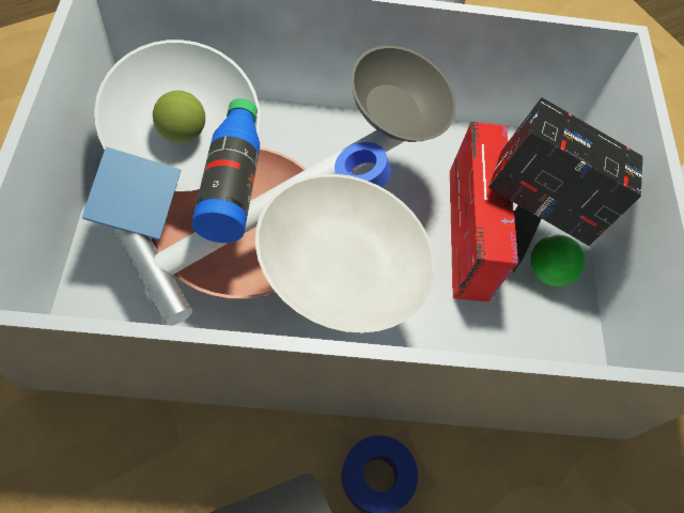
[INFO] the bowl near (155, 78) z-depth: 68 cm
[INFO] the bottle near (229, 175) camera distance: 58 cm
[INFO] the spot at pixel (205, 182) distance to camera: 58 cm
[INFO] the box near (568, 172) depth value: 59 cm
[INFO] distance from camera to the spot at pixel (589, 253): 74 cm
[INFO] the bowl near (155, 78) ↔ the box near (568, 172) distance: 44 cm
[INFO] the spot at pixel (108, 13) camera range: 70 cm
